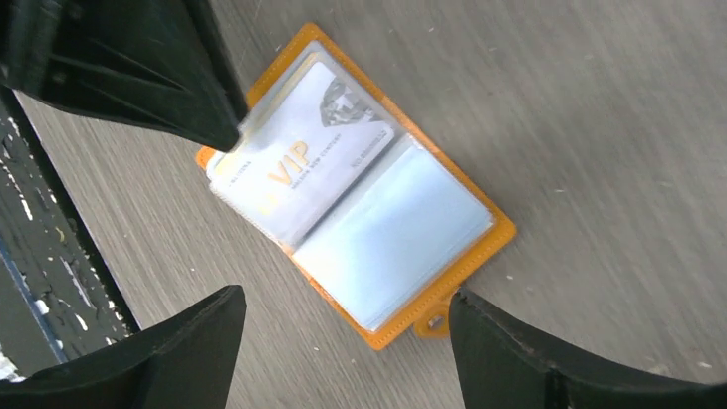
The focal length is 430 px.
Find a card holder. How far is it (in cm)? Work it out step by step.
Position in the image: (335, 176)
Opposite edges: (294, 263), (422, 132)
Span in pixels = sqrt((422 - 294)**2 + (263 - 132)**2) = 183 px
Physical span ~ 10.0 cm
Depth = focal length * physical span / span in pixels = 430 * 10.0 / 183 = 23.5 cm
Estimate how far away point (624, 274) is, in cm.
21.6
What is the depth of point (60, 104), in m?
0.157
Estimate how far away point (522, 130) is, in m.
0.219
